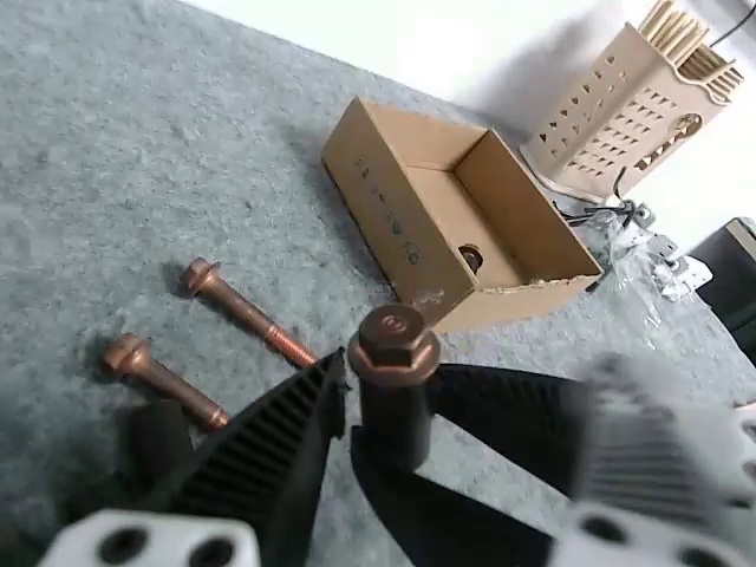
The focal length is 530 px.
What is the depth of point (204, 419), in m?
0.200
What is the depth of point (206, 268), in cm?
23.4
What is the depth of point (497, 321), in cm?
35.4
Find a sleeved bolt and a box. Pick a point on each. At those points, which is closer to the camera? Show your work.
Sleeved bolt: pixel (395, 356), depth ≈ 10.9 cm
Box: pixel (390, 226), depth ≈ 31.8 cm
Depths: 10.9 < 31.8
Closer to the camera: sleeved bolt
